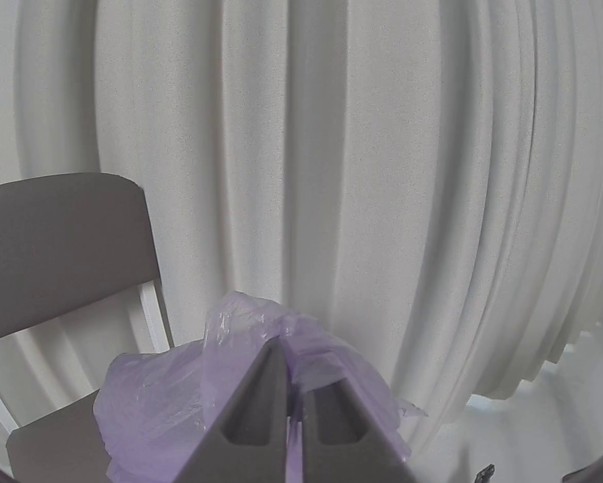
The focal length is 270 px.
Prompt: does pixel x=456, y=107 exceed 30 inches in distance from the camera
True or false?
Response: false

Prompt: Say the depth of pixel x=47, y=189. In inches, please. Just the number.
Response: 11.3

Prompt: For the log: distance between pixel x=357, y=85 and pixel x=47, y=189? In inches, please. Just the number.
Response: 19.2

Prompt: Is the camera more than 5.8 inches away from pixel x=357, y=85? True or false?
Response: true

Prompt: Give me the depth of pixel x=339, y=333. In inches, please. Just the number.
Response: 20.0

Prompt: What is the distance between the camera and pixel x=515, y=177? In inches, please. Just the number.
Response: 14.7

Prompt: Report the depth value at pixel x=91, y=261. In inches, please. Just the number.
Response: 14.1

